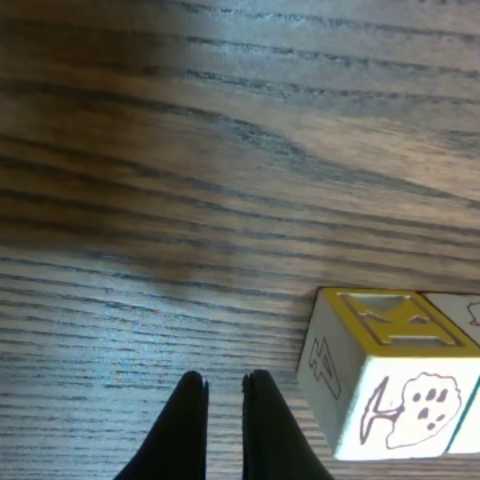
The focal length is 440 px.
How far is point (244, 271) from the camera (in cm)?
11.1
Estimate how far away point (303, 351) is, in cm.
12.2
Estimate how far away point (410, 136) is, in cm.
10.3
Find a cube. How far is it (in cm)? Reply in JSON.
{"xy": [391, 367], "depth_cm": 9.0}
